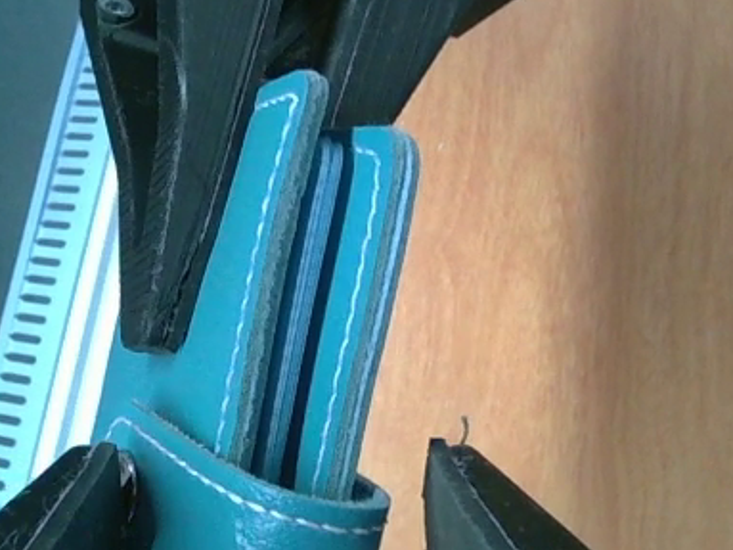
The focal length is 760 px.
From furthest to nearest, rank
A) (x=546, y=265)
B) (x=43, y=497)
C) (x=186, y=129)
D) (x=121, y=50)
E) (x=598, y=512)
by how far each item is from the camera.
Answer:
(x=546, y=265) > (x=598, y=512) > (x=121, y=50) > (x=186, y=129) > (x=43, y=497)

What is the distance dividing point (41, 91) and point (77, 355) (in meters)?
0.167

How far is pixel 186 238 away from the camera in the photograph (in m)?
0.100

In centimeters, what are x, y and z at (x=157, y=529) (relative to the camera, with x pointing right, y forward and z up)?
(-2.4, 8.6, -2.9)

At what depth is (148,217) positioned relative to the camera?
10.4 centimetres

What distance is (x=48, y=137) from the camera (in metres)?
0.425

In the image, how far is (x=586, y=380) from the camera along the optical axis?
0.369m

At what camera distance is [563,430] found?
0.364 metres

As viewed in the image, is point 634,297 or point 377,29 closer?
point 377,29

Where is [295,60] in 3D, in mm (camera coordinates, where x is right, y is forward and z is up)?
(-11, 117, 34)

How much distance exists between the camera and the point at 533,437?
1.197 ft

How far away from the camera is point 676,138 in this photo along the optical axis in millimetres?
393

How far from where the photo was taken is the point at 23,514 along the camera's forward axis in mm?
69

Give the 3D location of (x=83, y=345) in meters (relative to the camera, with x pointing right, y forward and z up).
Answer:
(-0.151, 0.391, -0.038)

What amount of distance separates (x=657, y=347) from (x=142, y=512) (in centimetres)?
32.3

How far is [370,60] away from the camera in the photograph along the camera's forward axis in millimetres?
108

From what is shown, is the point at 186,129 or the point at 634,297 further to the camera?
the point at 634,297

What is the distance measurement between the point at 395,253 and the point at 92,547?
0.150 feet

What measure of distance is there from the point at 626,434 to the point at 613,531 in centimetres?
4.3

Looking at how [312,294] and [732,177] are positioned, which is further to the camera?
[732,177]

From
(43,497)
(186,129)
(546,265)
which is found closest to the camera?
(43,497)

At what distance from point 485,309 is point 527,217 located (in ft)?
0.170

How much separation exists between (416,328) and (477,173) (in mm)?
87
